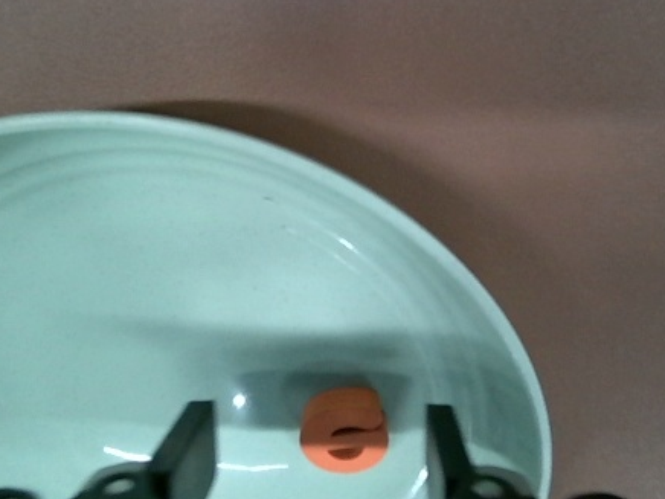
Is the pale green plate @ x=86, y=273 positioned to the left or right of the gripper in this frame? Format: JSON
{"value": "left"}
